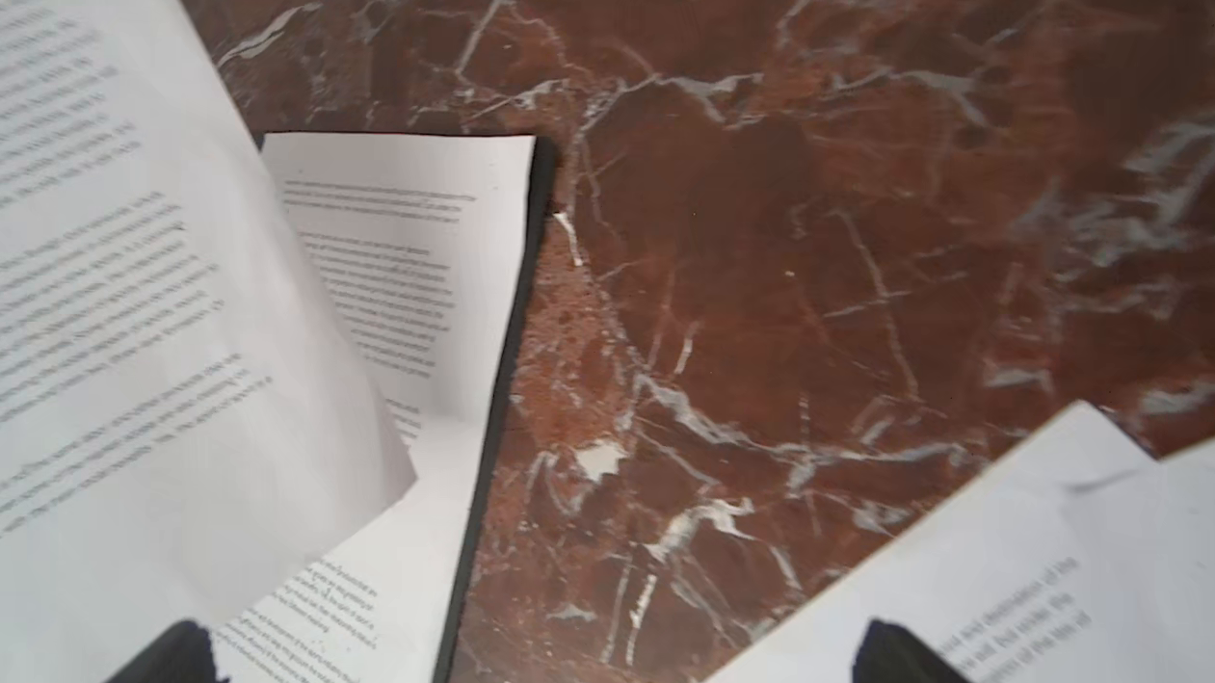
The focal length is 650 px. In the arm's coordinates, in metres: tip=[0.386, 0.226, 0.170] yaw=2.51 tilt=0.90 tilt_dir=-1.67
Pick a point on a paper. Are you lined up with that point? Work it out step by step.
Paper: pixel (27, 417)
Spot straight below the gripper: (771, 548)
Offset right in the image ~ -0.193 m
Offset up in the image ~ 0.041 m
Image right, in the arm's axes = (cos(yaw), sin(yaw)) = (cos(2.51), sin(2.51)) = (-0.807, 0.590)
Image up, in the arm's axes = (-sin(yaw), cos(yaw)) = (-0.590, -0.807)
Move = offset right * image right + offset up * image up = -0.193 * (-0.807, 0.590) + 0.041 * (-0.590, -0.807) = (0.132, -0.147) m
Target = tip + move = (0.386, 0.226) + (0.132, -0.147) = (0.518, 0.079) m
Length of the move = sqrt(0.132**2 + (-0.147)**2) = 0.198 m
Lined up (within 0.02 m)? 0.198 >= 0.02, so no
